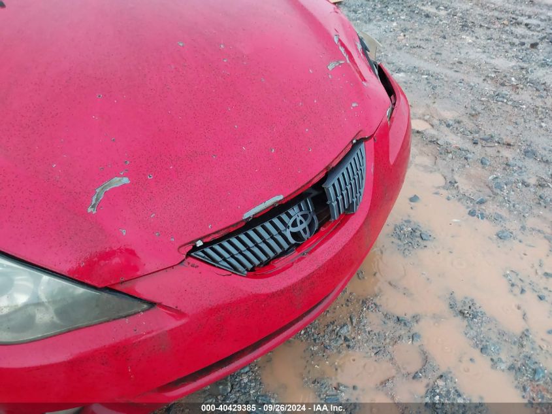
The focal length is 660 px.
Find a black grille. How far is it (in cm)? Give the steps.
Pixel: (287, 218)
Opposite edges: (217, 266), (364, 172)
Size in pixels = √((364 − 217)² + (266 − 172)²) = 174 px
Physical size ≈ 54.0 cm
Depth = focal length × physical size / size in pixels = 660 × 54.0 / 174 = 204.8 cm
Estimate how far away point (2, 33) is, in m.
2.106
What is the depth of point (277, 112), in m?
2.107
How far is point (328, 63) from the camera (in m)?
2.328
